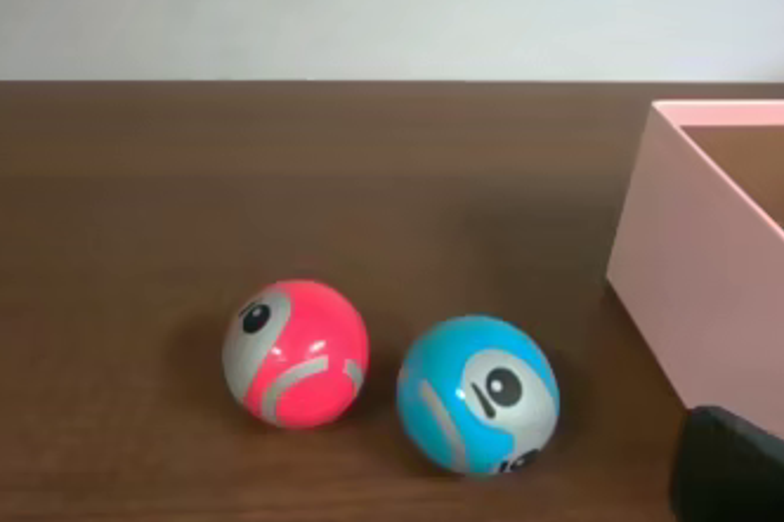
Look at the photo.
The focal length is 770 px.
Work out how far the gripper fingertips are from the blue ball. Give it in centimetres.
18.6

